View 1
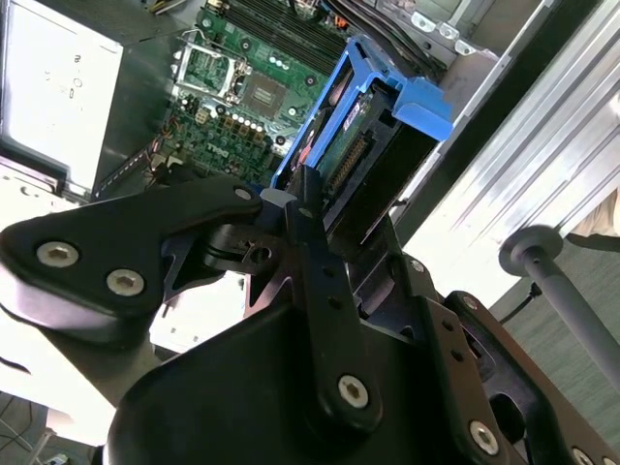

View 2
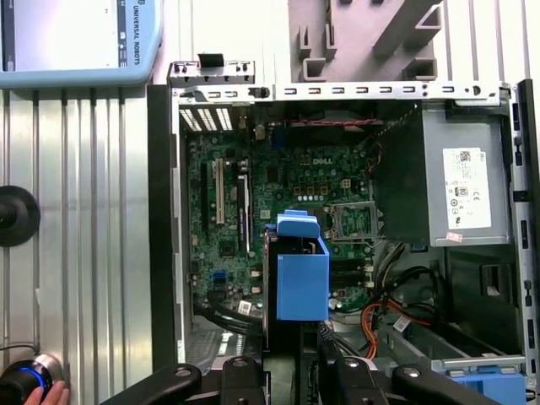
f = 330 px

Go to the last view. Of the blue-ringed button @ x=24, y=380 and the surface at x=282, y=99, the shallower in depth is the surface at x=282, y=99.
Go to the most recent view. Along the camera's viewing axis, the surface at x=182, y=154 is 41.4 cm out.
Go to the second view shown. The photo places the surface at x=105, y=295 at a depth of 45.4 cm.
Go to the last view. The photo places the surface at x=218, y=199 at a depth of 43.5 cm.
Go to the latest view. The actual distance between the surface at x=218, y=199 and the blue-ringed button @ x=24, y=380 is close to 32.7 cm.
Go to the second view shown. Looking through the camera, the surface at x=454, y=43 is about 49.1 cm away.
